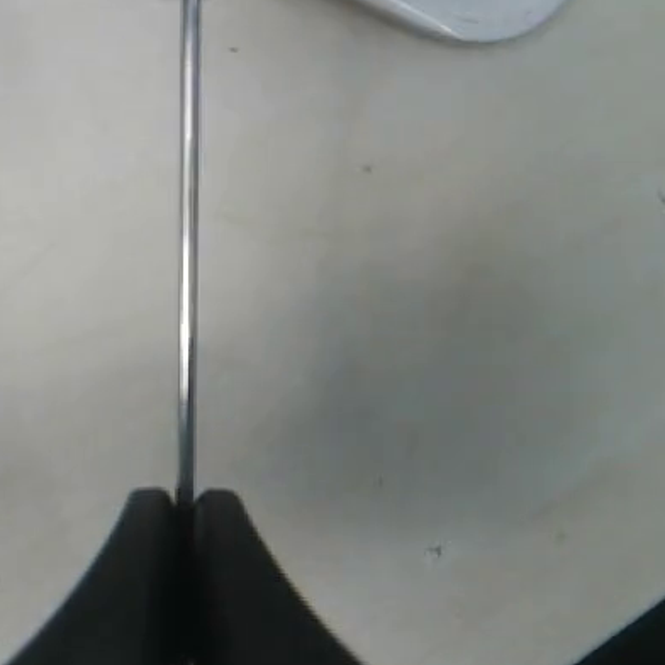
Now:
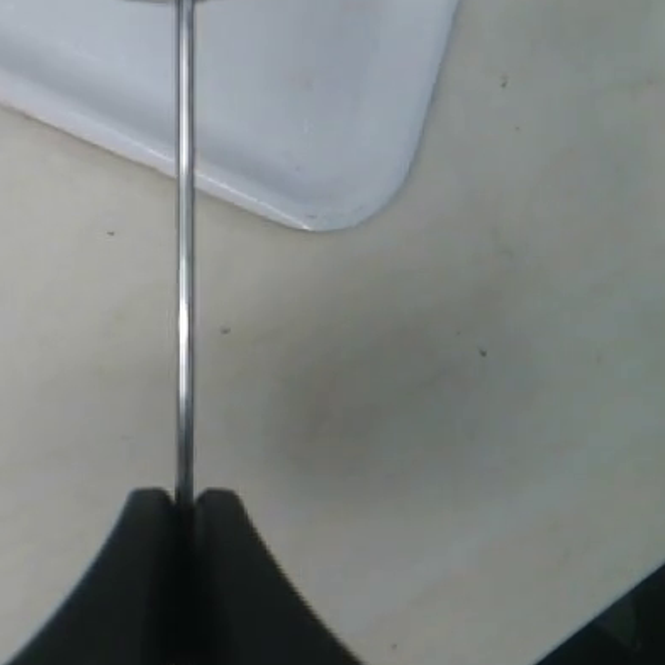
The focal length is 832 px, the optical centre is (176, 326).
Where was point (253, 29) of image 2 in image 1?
out of view
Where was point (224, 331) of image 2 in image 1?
[363, 170]
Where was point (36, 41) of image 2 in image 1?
out of view
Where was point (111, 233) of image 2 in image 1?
[233, 47]
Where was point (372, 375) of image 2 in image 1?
[539, 219]
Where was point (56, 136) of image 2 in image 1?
out of view
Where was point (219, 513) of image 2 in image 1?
on the gripper
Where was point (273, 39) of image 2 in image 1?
out of view
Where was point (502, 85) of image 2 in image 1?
out of view
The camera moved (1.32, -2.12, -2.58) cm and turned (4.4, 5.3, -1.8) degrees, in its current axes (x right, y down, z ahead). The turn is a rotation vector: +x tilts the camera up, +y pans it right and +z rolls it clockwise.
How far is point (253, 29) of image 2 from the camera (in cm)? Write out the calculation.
Same point in image 1: out of view, so can't triangulate
Estimated depth ~ 21.7 cm
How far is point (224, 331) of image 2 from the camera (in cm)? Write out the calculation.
Same point in image 1: (363, 170)
Lens distortion: small
Without the rotation = (363, 170) rotated by (-4.4, -5.3, 1.8) degrees = (286, 242)
Shift in y = 242 - 331 = -89 px
Pixels from centre = 242 - 326 = -84 px
Depth = (focal length * move down - pixels from centre * move ahead) / shift = (832 * (-2.12) - (-84) * (-2.58)) / (-89) = (-1763.84 - 216.72) / (-89) = -1980.56 / (-89) = 22.3 cm
